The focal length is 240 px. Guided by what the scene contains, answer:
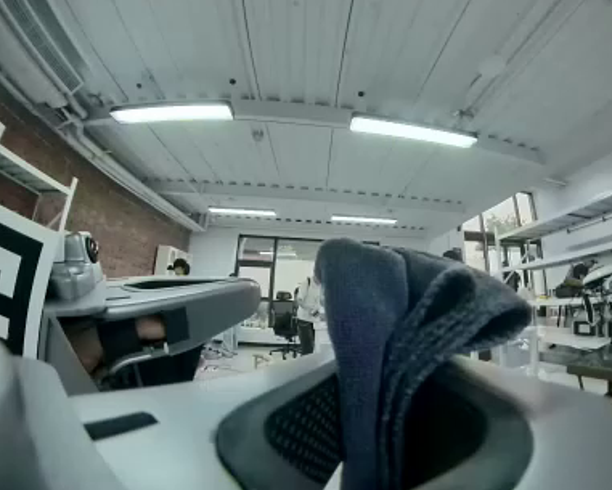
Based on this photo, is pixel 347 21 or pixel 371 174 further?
pixel 371 174

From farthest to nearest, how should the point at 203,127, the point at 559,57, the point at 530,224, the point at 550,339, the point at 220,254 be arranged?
the point at 220,254
the point at 203,127
the point at 530,224
the point at 550,339
the point at 559,57

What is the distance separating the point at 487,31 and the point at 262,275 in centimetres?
570.5

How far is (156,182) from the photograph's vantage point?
424.5cm

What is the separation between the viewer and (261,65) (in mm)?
1776

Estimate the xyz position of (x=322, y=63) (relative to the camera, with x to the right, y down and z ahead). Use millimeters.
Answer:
(49, -1445, 1677)

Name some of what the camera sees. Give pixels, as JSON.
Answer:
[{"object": "cloth", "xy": [397, 359]}]

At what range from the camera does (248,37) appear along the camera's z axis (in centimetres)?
152.5

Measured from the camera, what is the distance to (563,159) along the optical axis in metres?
1.680

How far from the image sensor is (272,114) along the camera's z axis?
2.122 metres

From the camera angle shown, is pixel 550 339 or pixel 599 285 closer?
pixel 599 285

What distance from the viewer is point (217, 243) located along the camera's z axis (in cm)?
575.3

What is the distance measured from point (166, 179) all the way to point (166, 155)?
90.6cm

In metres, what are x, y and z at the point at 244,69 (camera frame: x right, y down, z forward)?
(-0.600, -1.455, 1.842)

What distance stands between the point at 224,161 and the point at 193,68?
1651 mm

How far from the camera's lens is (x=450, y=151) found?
8.072ft

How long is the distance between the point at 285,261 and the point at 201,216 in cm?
214.4

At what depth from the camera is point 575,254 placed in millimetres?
1251
